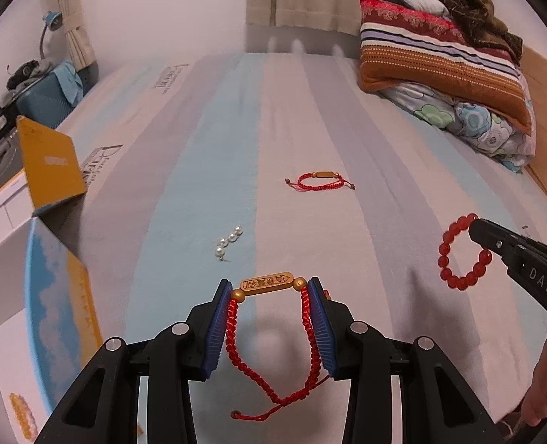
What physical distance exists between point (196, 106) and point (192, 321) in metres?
0.592

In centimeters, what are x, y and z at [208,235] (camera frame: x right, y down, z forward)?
(-8.0, 1.6, 27.4)

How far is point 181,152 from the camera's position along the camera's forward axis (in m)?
0.392

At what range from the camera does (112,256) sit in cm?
24.6

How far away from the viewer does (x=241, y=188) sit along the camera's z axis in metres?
0.330

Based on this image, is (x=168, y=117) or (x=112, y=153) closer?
(x=112, y=153)

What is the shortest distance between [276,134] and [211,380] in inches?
16.70

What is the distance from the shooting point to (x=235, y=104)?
534 millimetres

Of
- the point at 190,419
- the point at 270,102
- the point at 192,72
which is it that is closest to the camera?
the point at 190,419

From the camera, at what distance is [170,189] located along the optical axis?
326 millimetres

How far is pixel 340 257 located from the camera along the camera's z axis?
0.261m

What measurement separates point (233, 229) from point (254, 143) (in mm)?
206

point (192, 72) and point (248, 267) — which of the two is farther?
point (192, 72)

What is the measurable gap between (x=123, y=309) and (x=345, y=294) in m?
0.252

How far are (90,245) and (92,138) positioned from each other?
419 mm

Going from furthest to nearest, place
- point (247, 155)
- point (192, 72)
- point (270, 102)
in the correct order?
point (192, 72) > point (270, 102) > point (247, 155)

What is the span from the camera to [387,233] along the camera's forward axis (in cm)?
28.8

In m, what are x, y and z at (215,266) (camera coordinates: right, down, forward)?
(-0.064, 0.050, 0.247)

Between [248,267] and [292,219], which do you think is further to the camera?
[292,219]

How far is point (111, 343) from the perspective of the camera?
2.25 inches

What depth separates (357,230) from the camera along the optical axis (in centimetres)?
28.8

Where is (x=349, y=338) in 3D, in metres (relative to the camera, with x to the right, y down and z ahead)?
(0.027, 0.041, 0.070)

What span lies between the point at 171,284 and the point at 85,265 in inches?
5.79
